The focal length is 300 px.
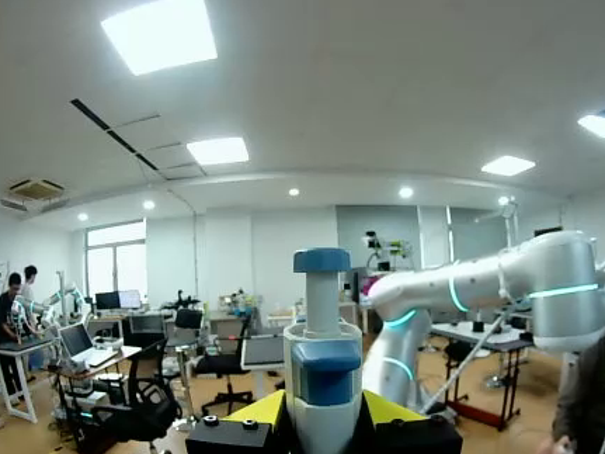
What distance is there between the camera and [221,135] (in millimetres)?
2838

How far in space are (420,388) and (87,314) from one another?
134.36 inches

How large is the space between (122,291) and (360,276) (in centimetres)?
452.5

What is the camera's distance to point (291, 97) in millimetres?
2303

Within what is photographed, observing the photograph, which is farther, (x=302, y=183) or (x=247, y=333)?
(x=302, y=183)

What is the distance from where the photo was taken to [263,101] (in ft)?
7.649

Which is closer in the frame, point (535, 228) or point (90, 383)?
point (90, 383)

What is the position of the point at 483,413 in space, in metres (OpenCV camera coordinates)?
(1.434, 1.413, 1.683)

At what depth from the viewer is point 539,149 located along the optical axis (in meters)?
2.755

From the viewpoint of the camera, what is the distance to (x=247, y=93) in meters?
2.186

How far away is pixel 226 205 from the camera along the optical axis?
5.035m

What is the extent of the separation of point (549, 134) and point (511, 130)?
1.680ft

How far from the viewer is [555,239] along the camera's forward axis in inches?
12.76

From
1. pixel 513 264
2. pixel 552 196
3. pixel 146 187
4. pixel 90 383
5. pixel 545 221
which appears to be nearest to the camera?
pixel 513 264

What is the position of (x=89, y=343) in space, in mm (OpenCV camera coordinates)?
(-1729, 820, 1795)

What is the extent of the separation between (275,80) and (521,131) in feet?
8.244

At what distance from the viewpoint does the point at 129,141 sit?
8.314ft
